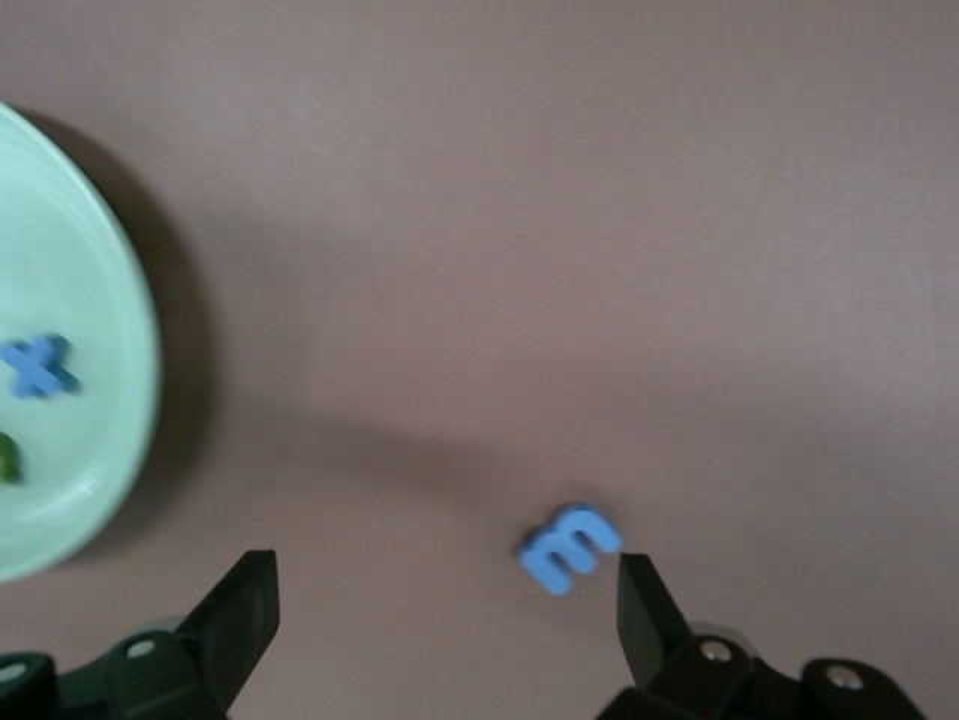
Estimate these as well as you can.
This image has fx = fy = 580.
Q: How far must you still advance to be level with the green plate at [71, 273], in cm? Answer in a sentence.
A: Along where the gripper points, the separation between its tips and the green plate at [71, 273] is 7.4 centimetres.
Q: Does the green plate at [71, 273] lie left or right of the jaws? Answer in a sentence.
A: Relative to the gripper, the green plate at [71, 273] is on the left.
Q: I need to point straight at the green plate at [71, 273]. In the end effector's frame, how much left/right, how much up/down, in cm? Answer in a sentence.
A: Aligning the claw with the green plate at [71, 273] in the gripper's frame takes 15.5 centimetres to the left and 9.3 centimetres up.
